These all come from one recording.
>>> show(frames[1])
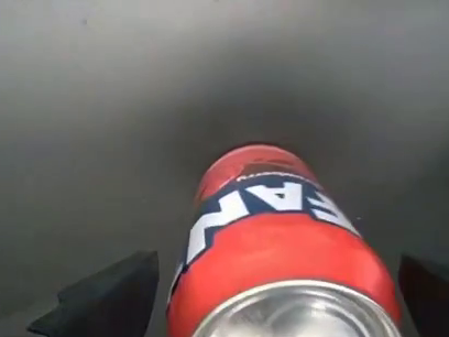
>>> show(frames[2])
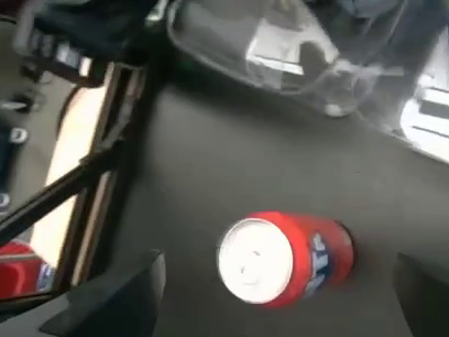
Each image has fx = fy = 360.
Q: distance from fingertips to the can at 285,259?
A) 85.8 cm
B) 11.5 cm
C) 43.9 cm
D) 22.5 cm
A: B
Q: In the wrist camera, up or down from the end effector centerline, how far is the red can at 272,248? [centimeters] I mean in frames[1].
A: Up 1.3 cm.
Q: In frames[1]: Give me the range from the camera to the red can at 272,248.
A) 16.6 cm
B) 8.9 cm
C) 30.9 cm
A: B
